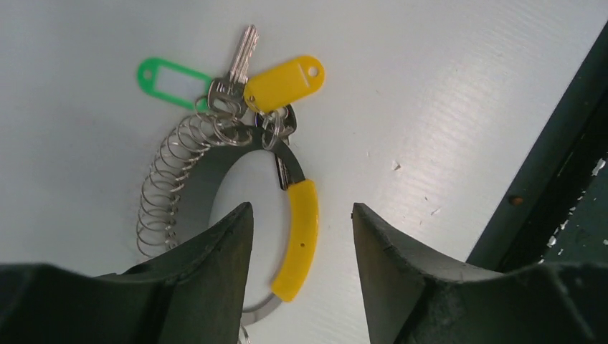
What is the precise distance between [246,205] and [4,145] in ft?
0.563

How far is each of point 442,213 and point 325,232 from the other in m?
0.074

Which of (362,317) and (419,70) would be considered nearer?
(419,70)

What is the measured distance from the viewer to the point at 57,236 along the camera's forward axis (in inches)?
7.88

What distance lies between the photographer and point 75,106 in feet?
0.611

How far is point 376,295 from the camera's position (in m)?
0.100

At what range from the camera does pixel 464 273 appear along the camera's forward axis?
0.217ft

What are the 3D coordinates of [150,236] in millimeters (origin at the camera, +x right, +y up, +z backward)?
(-101, -40, -199)

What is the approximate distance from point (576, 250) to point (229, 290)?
8.57 inches

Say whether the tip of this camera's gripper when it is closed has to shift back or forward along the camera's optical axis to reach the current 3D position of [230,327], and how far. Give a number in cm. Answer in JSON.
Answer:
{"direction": "back", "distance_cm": 4.6}

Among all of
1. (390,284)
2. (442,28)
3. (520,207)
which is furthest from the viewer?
(520,207)

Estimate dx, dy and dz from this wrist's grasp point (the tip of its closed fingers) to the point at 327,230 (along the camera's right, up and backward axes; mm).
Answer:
(15, -18, -47)

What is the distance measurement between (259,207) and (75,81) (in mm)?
134

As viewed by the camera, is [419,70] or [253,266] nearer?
[419,70]

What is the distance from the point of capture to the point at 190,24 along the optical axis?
0.177m

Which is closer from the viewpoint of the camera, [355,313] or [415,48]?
[415,48]

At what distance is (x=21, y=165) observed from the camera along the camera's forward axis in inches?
7.60

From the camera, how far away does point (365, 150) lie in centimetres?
18.8

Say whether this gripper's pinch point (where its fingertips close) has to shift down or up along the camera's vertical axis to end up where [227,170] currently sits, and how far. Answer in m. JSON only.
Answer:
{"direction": "up", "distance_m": 0.019}

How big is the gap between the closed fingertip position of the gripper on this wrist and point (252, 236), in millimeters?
27

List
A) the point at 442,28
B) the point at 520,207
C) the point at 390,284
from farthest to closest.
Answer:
the point at 520,207, the point at 442,28, the point at 390,284

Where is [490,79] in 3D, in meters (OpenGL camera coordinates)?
(0.108, 0.056, -0.180)

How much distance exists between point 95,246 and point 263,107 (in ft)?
0.471

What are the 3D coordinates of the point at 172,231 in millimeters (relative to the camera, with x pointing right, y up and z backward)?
(-86, -36, -198)

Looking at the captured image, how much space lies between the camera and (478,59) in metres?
0.178

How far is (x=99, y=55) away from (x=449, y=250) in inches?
9.68

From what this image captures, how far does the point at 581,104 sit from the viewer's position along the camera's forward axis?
187 mm
